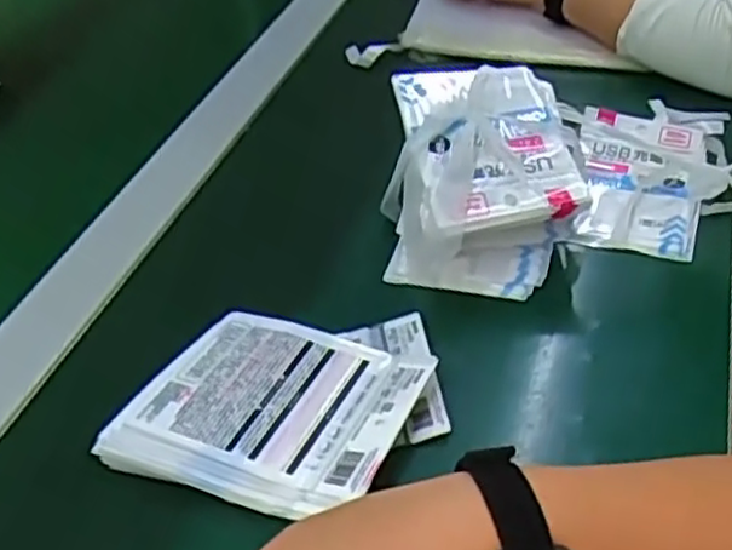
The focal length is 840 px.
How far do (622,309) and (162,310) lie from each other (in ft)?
1.429

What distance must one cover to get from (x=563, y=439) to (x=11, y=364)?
1.249 m

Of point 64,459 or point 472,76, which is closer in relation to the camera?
point 472,76

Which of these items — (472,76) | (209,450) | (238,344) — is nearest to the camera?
(209,450)

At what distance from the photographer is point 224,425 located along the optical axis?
1.534ft

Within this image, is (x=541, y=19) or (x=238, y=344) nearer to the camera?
(x=238, y=344)

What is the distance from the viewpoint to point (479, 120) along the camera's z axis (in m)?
0.566

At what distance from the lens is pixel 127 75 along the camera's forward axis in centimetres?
124.3

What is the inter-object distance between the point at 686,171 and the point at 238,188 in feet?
1.143

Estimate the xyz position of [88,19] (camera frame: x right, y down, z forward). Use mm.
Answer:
(-333, -313, 1191)

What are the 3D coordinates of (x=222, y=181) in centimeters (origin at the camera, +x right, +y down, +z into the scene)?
(-10.6, -7.0, 70.5)

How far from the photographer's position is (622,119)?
2.173ft

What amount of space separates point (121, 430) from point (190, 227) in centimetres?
30.0

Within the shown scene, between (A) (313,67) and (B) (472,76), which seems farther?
(A) (313,67)

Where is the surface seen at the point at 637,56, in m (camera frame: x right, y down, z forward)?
(0.247, -0.198, 0.750)

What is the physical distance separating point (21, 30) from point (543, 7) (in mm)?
737

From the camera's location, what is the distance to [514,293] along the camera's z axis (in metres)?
0.551

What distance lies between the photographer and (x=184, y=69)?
4.352ft

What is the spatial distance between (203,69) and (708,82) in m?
0.807

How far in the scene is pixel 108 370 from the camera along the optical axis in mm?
843

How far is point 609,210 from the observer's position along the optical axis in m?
0.599

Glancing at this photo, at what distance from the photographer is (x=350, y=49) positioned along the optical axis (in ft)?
2.669

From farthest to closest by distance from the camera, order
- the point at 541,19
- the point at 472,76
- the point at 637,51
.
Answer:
the point at 541,19 > the point at 637,51 > the point at 472,76
